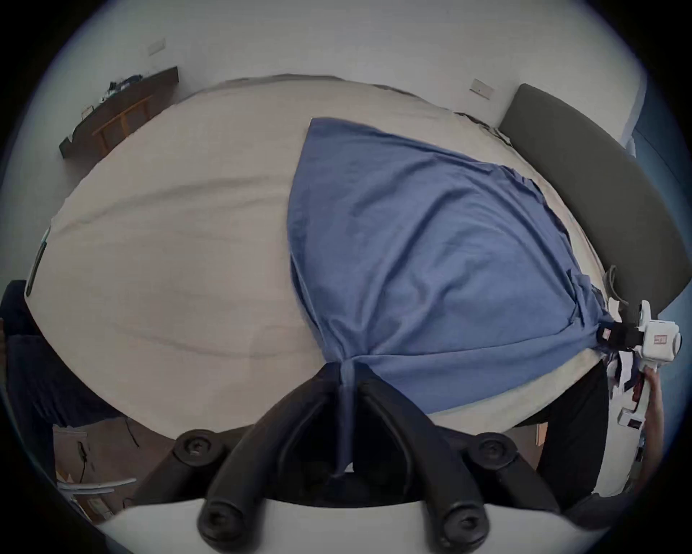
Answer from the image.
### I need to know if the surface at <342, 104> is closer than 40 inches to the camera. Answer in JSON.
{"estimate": true}

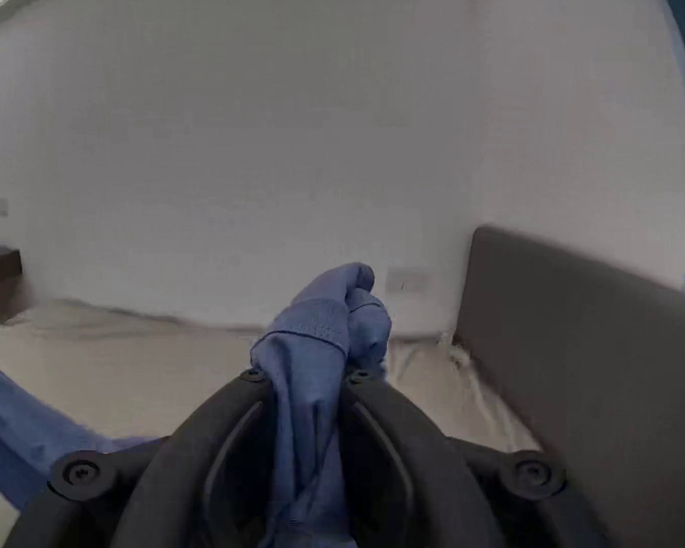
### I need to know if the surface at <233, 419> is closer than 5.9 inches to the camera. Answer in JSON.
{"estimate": true}

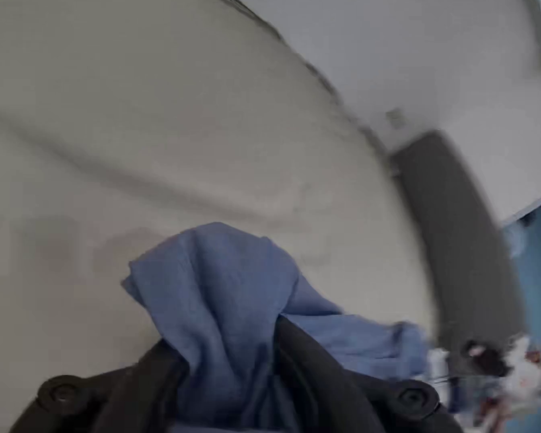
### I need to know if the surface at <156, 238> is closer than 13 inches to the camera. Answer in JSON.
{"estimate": true}

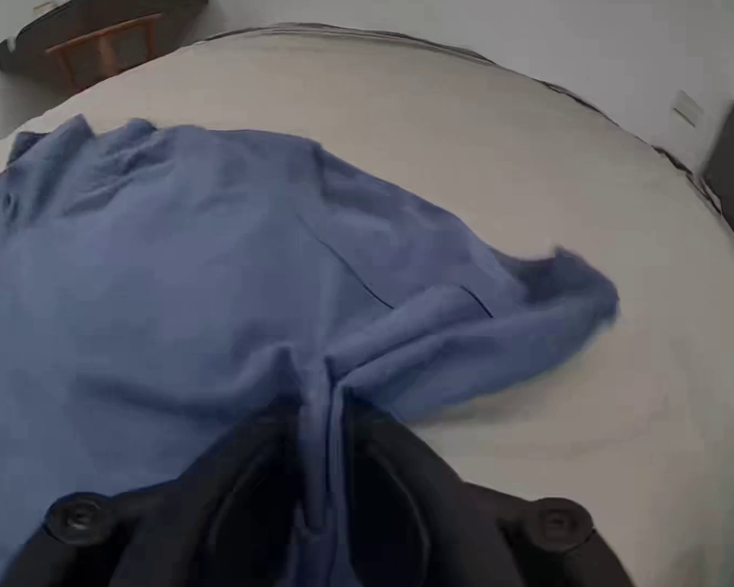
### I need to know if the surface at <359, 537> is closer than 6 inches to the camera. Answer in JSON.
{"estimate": true}

